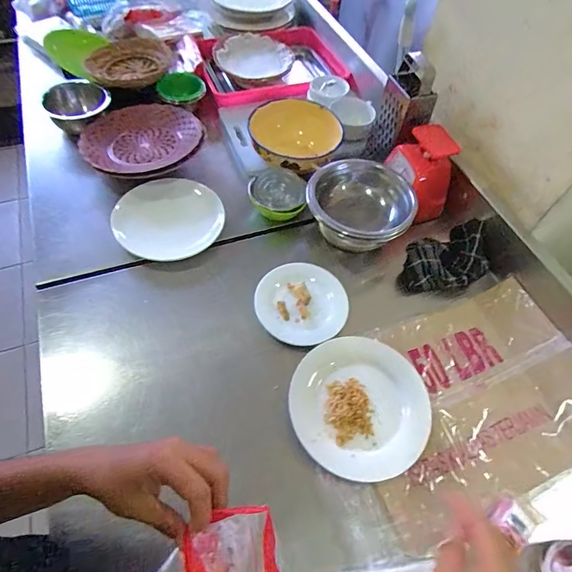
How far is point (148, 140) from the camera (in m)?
0.780
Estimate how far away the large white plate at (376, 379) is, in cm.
56.1
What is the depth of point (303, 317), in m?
0.647
